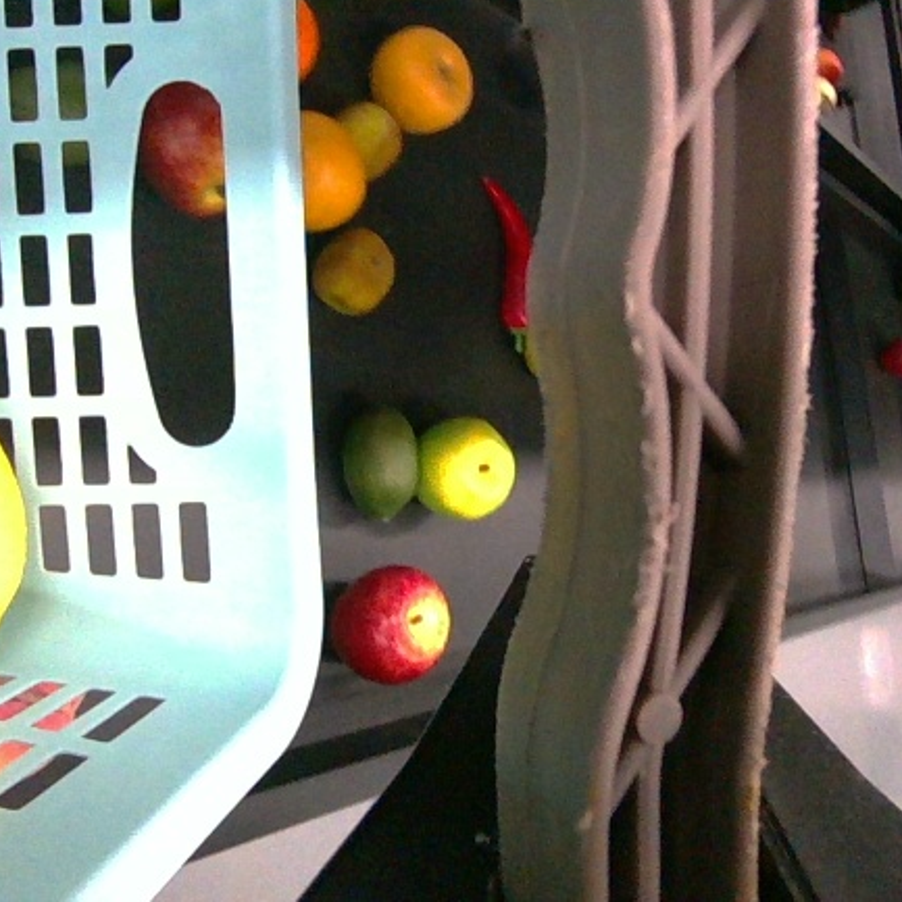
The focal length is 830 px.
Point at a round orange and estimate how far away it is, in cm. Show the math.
Position in the image: (334, 167)
Endpoints: (331, 120), (336, 226)
Span in pixels = √((336 − 331)² + (226 − 120)²) = 106 px
Real span ≈ 7.0 cm
Distance from the camera = focal length × real span ÷ span in pixels = 830 × 7.0 ÷ 106 = 54.8 cm
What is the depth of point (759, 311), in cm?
6.8
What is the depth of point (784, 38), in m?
0.07
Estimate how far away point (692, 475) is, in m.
0.07
